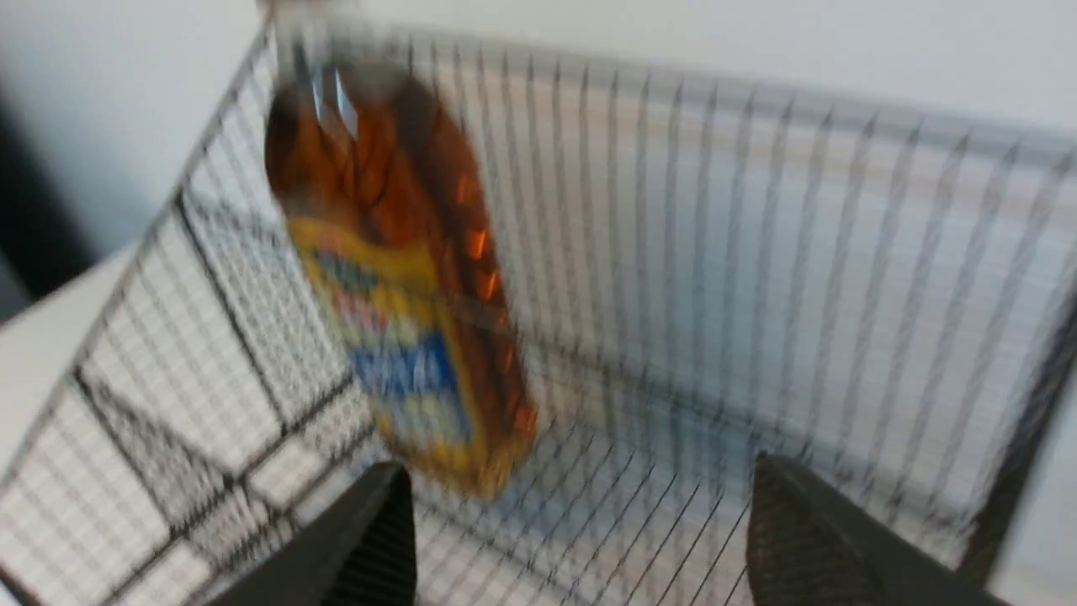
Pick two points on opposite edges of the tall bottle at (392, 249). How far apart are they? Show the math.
Real size: about 8.2 cm
Edges: (311, 282), (486, 211)
Size in pixels = sqrt((486 - 311)^2 + (282 - 211)^2) = 189 px
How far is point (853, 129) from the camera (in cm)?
31.0
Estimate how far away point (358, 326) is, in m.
0.34
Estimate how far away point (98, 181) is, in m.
0.79
